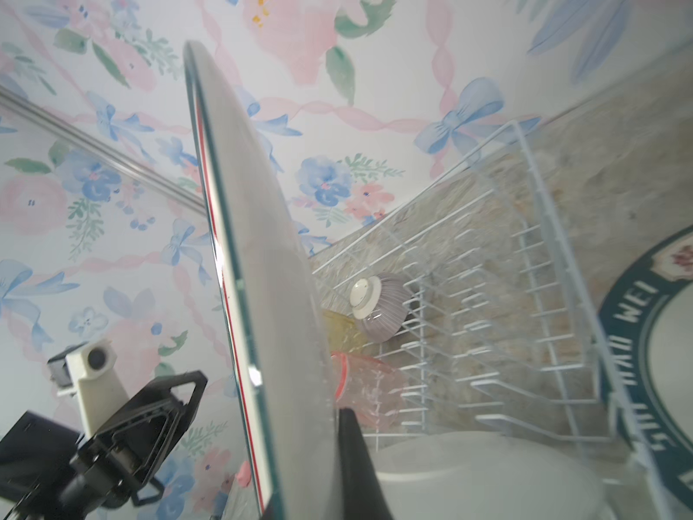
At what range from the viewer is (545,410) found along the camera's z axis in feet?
0.92

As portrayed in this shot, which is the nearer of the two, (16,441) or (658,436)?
(658,436)

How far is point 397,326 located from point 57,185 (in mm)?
910

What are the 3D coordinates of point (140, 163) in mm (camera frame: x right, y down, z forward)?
(-600, -264, 803)

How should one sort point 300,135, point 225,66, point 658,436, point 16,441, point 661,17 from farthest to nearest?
1. point 300,135
2. point 225,66
3. point 661,17
4. point 16,441
5. point 658,436

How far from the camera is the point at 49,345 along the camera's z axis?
621 mm

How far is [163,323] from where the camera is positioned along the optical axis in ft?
2.52

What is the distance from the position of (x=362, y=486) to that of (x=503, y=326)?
33.3 centimetres

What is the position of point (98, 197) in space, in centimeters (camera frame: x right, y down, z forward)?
(-68.3, -16.1, 74.9)

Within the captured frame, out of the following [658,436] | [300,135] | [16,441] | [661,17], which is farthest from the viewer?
[300,135]

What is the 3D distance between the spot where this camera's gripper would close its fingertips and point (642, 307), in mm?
268

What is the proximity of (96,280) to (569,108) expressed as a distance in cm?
101.4

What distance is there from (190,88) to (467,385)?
377 millimetres

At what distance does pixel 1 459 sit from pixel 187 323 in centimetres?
56.7

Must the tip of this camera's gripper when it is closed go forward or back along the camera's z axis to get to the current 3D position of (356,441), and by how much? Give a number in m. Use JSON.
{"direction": "back", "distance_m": 0.017}

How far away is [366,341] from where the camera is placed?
50.6cm

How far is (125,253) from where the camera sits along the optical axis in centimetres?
75.5

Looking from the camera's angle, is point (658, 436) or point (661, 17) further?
point (661, 17)

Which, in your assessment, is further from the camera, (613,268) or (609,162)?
(609,162)

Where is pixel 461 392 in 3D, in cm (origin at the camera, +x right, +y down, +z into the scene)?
(13.3, 14.6, 35.3)

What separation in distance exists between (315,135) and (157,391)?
47.8cm

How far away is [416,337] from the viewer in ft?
1.45

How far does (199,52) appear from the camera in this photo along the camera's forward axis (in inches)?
2.64

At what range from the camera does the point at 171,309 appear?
789 mm

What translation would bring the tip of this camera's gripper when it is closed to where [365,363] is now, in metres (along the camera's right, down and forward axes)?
(0.031, 0.075, 0.287)

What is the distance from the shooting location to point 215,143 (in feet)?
0.20

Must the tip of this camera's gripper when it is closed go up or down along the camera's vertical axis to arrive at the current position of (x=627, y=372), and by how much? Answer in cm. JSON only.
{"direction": "down", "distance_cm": 2.5}
